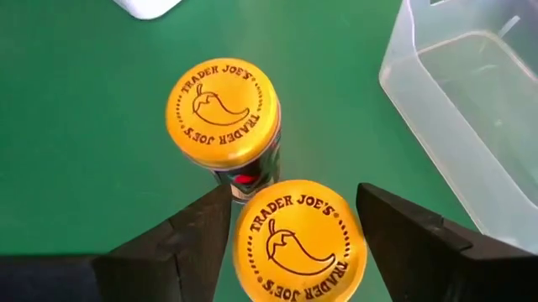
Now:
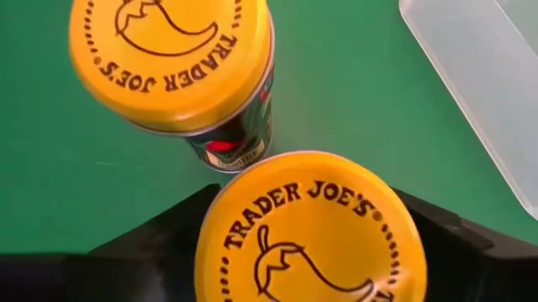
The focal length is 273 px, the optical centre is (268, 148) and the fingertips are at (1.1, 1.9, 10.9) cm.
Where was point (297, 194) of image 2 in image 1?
[291, 202]
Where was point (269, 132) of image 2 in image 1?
[278, 172]
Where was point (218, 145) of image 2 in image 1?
[243, 178]
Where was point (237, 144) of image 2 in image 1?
[255, 178]
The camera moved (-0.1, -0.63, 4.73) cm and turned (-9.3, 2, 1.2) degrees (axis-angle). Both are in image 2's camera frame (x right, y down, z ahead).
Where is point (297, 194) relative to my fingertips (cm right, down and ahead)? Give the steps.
Match in image 1: (291, 202)
Lens distortion: small
Corrected for the turn = (291, 202) rotated by (9.3, -2, -1.2) degrees = (282, 157)
Shift in y = 157 - 194 = -37 px
Pixels from centre = 157 - 148 = 9 px
Depth = (focal length * move down - pixels from centre * move ahead) / shift = (273 * (-0.63) - 9 * 4.73) / (-37) = (-171.99 - 42.57) / (-37) = -214.56 / (-37) = 5.8 cm
Right of the camera = (x - centre x) * depth / focal length = (297 - 268) * 5.8 / 273 = 0.6 cm
Down from the camera = (y - centre y) * depth / focal length = (194 - 148) * 5.8 / 273 = 1.0 cm
From the fingertips = (right, down, depth) - fingertips = (0.6, 1.0, 5.8) - (1.1, 1.9, 10.9) = (-0.5, -0.9, -5.1) cm
Between the fingers? no
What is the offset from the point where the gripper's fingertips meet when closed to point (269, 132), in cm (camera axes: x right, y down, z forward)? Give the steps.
Match in image 1: (278, 172)
Lens distortion: small
Corrected for the turn = (278, 172) rotated by (9.3, -2, -1.2) degrees = (268, 127)
Shift in y = 127 - 132 = -5 px, too small to triangulate
Depth ~ 14.9 cm
Right of the camera = (x - centre x) * depth / focal length = (269 - 268) * 14.9 / 273 = 0.1 cm
Down from the camera = (y - centre y) * depth / focal length = (132 - 148) * 14.9 / 273 = -0.9 cm
From the fingertips = (right, down, depth) - fingertips = (0.1, -0.9, 14.9) - (1.1, 1.9, 10.9) = (-1.0, -2.8, 4.0) cm
Between the fingers? no
